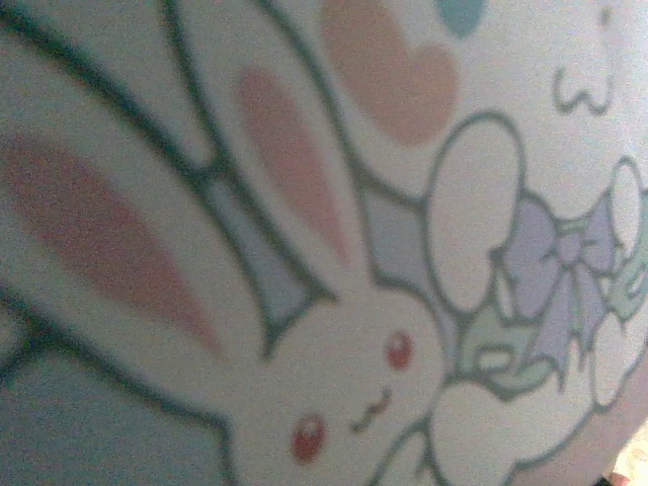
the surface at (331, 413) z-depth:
0.031 m.
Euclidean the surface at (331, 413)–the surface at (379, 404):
0.004 m.
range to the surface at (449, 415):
0.036 m.
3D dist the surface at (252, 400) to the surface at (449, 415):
0.019 m.
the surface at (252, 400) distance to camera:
0.028 m.
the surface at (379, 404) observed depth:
0.033 m.
